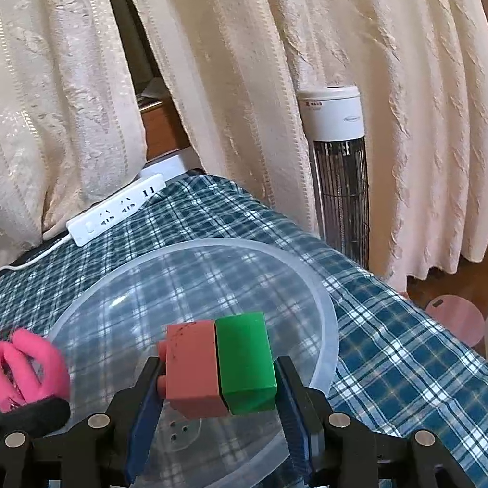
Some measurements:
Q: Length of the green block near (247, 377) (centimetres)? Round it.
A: 4
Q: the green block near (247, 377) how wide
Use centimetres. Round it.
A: 2
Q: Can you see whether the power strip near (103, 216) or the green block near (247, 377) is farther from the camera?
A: power strip
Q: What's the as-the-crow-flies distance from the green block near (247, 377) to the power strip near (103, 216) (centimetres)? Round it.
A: 44
